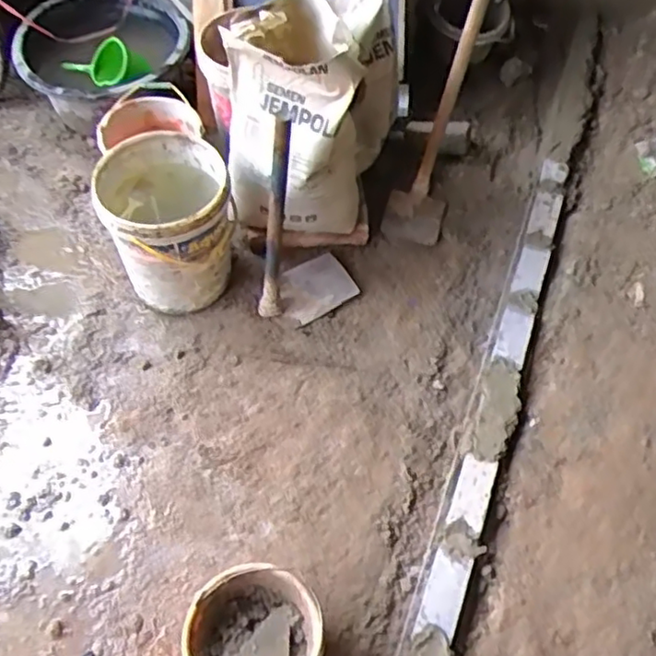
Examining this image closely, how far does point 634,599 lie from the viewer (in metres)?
1.312

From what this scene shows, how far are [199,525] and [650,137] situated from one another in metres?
1.725

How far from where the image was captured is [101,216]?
4.921ft

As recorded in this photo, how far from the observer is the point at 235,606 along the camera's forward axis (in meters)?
1.278

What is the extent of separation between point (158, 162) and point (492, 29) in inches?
46.91

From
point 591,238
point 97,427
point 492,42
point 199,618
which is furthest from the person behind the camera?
point 492,42

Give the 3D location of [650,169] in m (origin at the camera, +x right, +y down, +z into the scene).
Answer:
(0.948, -0.467, 1.923)

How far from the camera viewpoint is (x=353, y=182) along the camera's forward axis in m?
1.597

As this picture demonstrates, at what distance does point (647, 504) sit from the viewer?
141.0 cm

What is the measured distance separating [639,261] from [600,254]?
0.100m

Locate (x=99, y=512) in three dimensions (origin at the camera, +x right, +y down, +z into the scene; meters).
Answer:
(-0.509, 0.413, 1.457)

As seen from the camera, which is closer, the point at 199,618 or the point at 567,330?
the point at 199,618

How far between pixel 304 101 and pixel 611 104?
1.278 metres

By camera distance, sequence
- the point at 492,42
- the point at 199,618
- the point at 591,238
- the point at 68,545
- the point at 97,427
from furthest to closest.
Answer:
the point at 492,42
the point at 591,238
the point at 97,427
the point at 68,545
the point at 199,618

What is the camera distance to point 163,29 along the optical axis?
2148mm

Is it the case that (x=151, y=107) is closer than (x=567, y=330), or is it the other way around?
(x=567, y=330)

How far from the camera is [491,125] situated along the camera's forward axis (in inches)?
85.99

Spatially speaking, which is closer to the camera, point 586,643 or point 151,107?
point 586,643

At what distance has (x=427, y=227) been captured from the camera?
1909 millimetres

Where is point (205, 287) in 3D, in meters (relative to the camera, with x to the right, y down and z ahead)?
(-0.314, -0.105, 1.679)

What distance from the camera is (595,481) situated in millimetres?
1455

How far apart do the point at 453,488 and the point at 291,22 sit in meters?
1.103

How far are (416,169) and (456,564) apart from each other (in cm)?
115.1
